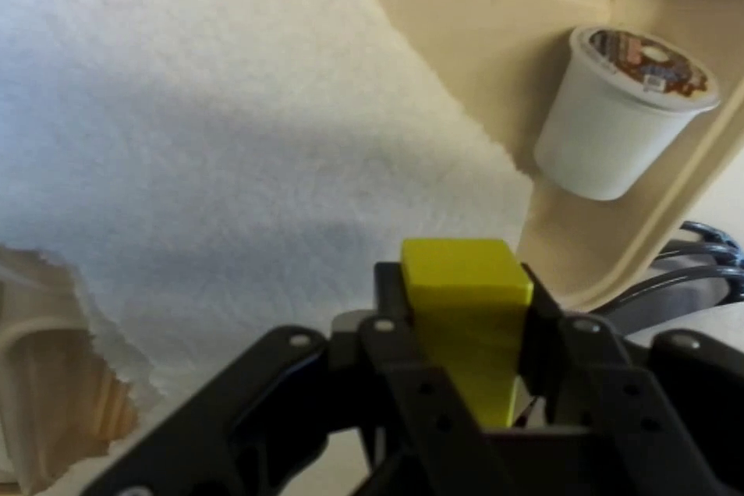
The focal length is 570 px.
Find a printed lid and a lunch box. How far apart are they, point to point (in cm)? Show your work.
Printed lid: pixel (649, 64), depth ≈ 18.0 cm
Lunch box: pixel (566, 252), depth ≈ 24.1 cm
Difference across the image ≈ 6.0 cm
Depth difference = 24.1 − 18.0 = 6.1 cm
Total distance = √(difference across the image² + depth difference²) = √(6.0² + 6.1²) = 8.6 cm
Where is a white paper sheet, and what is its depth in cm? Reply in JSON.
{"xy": [232, 131], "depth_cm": 17.6}
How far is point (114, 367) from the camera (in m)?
0.201
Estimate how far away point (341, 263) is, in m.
0.206
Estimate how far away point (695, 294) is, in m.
0.268
